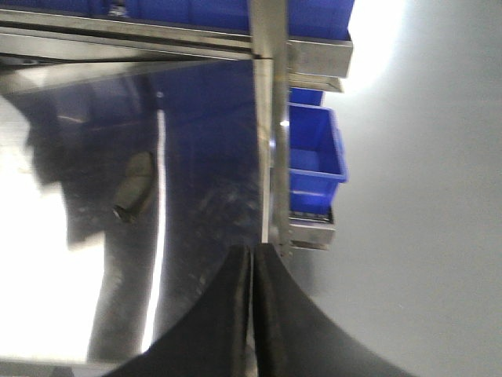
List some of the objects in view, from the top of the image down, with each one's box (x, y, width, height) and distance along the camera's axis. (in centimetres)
metal shelf rack: [0, 0, 353, 254], 72.6 cm
blue plastic bin: [289, 104, 58, 110], 148.0 cm
dark grey oval object: [113, 152, 42, 71], 45.4 cm

